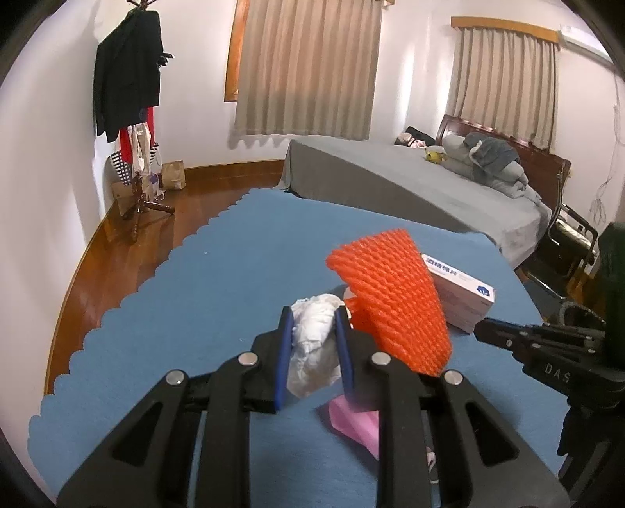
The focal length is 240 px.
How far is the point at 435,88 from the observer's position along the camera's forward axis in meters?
2.437

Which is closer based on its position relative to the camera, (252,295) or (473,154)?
(252,295)

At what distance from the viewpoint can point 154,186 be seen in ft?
5.613

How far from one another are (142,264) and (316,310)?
131.5 cm

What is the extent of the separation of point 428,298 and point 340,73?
8.892ft

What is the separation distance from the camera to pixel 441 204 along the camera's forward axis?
0.851m

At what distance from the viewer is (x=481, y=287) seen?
0.221 metres

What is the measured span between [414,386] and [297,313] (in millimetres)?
68

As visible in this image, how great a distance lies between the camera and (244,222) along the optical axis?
1.363 feet

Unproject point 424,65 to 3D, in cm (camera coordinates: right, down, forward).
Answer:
(157.7, -274.5, 237.5)

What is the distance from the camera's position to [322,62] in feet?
6.152

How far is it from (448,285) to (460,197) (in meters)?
0.898

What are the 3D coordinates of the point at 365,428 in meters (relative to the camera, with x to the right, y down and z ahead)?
(0.035, 0.121, 0.134)

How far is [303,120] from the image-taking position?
7.153ft

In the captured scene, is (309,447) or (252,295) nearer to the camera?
(309,447)

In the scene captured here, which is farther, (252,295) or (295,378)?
(252,295)

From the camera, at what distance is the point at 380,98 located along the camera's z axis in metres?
2.456
